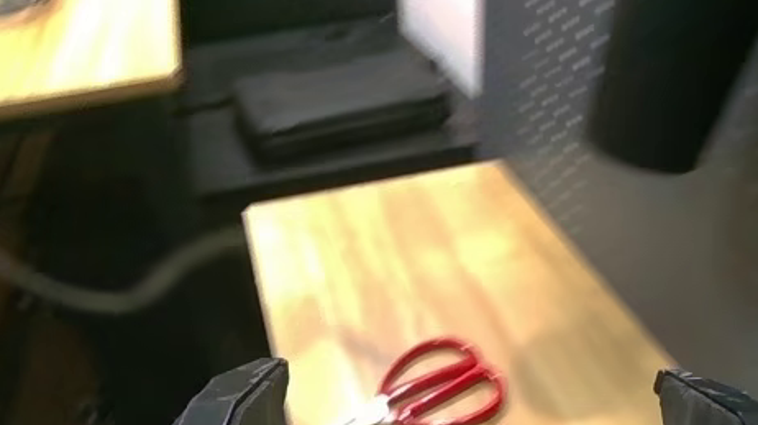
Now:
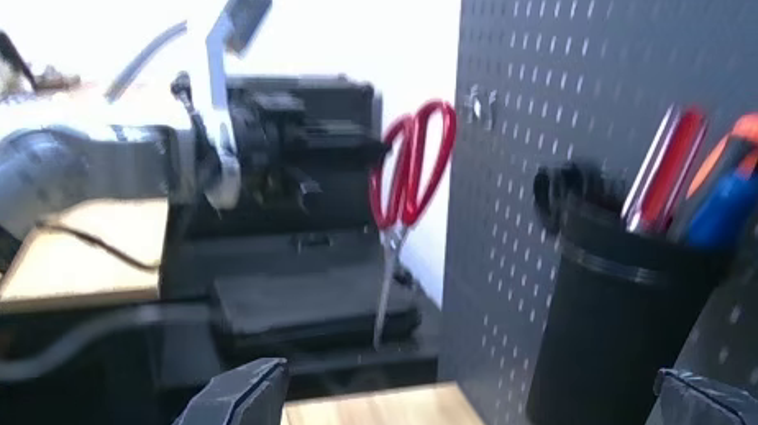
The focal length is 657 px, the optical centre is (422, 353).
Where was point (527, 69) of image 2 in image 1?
out of view
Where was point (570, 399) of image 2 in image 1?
[630, 109]
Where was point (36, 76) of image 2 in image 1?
out of view
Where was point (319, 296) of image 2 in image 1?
[346, 87]
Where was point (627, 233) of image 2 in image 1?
out of view
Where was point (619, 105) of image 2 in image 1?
out of view
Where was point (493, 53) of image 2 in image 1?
out of view
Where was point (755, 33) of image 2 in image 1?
out of view
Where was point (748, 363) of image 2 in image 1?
out of view
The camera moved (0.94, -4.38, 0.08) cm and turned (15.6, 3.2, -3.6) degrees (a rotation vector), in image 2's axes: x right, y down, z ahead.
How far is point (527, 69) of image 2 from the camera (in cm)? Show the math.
Same point in image 1: out of view, so can't triangulate
Depth ≈ 53.9 cm
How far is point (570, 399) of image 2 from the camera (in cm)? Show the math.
Same point in image 1: (630, 109)
Lens distortion: small
Corrected for the turn = (630, 109) rotated by (-15.6, -3.2, 3.6) degrees = (588, 311)
Parallax in y = 311 - 399 = -88 px
Pixels from centre = 311 - 353 = -42 px
Depth = (focal length * move down - pixels from centre * move ahead) / parallax = (657 * (-4.38) - (-42) * 0.08) / (-88) = (-2877.66 - (-3.36)) / (-88) = -2874.3 / (-88) = 32.7 cm
